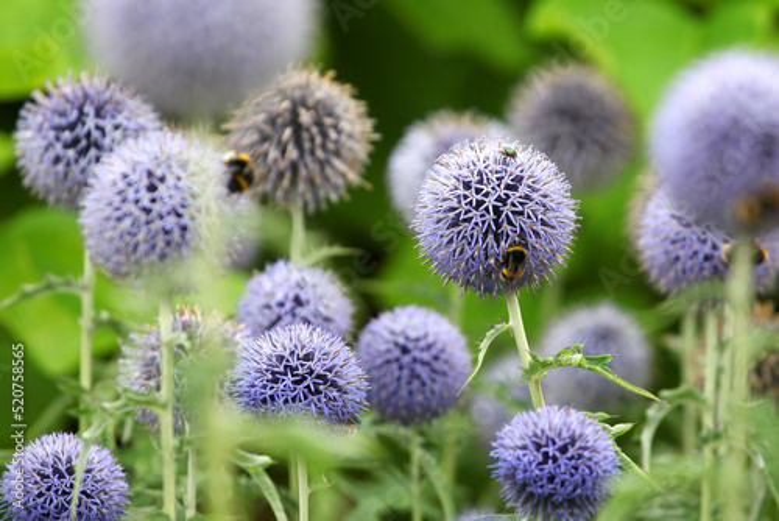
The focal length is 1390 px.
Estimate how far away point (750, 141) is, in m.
0.356
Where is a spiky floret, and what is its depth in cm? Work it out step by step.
Position in the image: (494, 216)
Opposite edges: (415, 220), (575, 209)
Size in the image = √((575 - 415)² + (220 - 209)²) = 160 px
Real size ≈ 4.3 cm
Distance = focal length × real size / size in the image = 1390 × 4.3 / 160 = 37.4 cm
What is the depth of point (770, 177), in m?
0.350
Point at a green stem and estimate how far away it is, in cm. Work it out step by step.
Position in the image: (86, 340)
Opposite edges: (83, 431), (88, 255)
Size in the image = √((88 - 83)² + (431 - 255)²) = 176 px
Real size ≈ 5.3 cm
Distance = focal length × real size / size in the image = 1390 × 5.3 / 176 = 41.9 cm
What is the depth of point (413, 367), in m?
0.431
